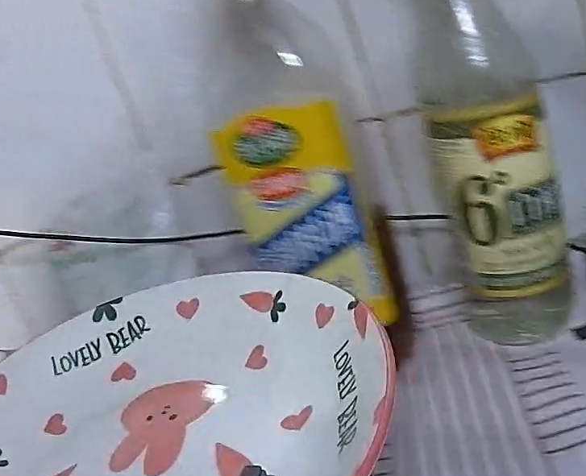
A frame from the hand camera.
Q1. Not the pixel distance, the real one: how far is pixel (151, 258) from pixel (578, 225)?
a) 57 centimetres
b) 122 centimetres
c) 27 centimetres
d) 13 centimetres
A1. c

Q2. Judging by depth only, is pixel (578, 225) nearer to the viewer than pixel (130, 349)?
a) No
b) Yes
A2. a

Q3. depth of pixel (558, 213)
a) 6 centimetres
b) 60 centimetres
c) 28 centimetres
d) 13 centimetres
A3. c

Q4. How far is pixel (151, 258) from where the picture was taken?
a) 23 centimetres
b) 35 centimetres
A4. b

